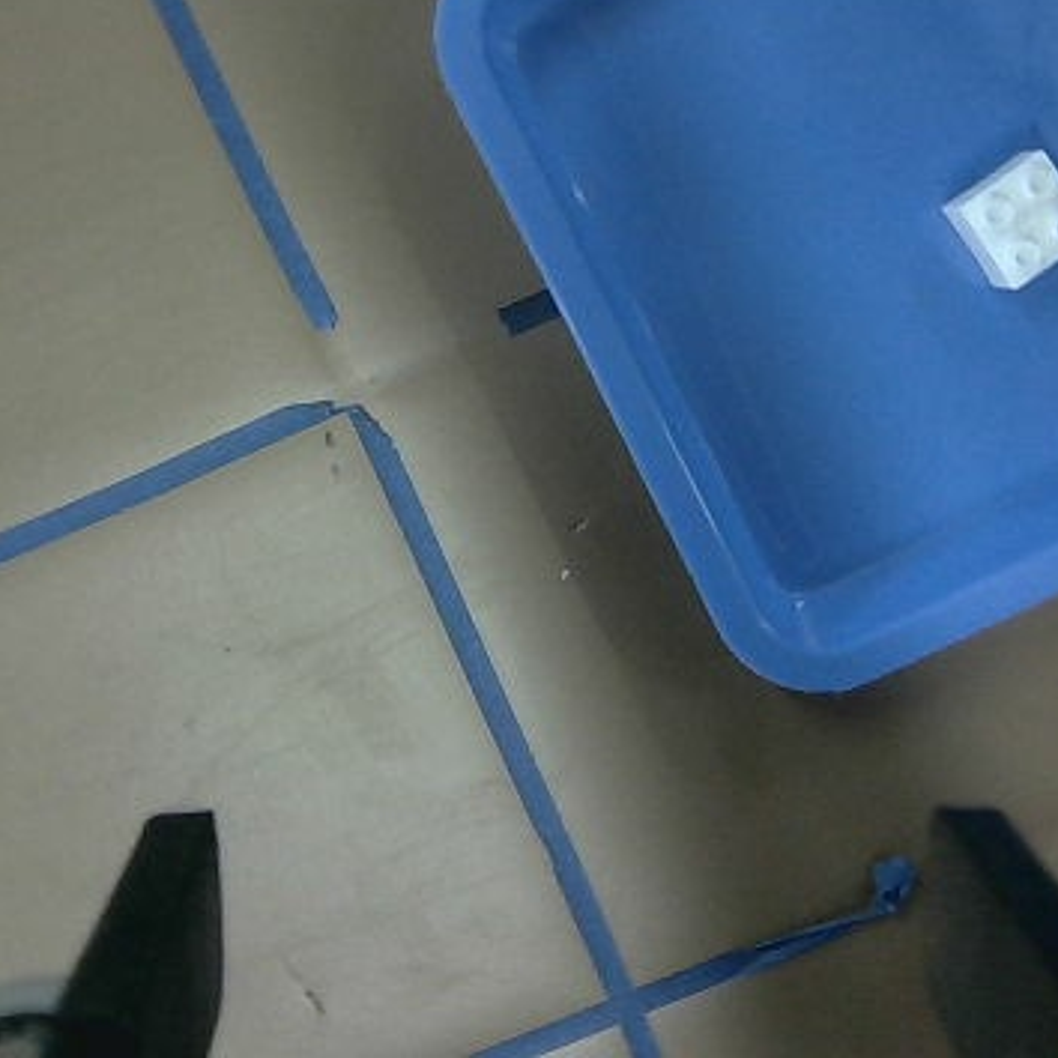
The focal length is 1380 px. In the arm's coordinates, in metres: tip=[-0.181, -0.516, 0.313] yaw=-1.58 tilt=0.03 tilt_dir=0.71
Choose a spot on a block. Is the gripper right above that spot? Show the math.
Block: at (1017, 219)
Where the gripper would land: (535, 436)
Error right in the image ≈ 0.158 m
Error up in the image ≈ 0.073 m
Image right, in the arm's axes = (cos(yaw), sin(yaw)) = (cos(-1.58), sin(-1.58)) = (-0.009, -1.000)
Image up, in the arm's axes = (-sin(yaw), cos(yaw)) = (1.000, -0.009)
Move = error right · image right + error up · image up = 0.158 · (-0.009, -1.000) + 0.073 · (1.000, -0.009) = (0.072, -0.159) m
New position = tip + move = (-0.181, -0.516) + (0.072, -0.159) = (-0.109, -0.675) m
Length of the move = √(0.072² + (-0.159)²) = 0.175 m
Lined up (within 0.02 m)? 0.175 ≥ 0.02, so no
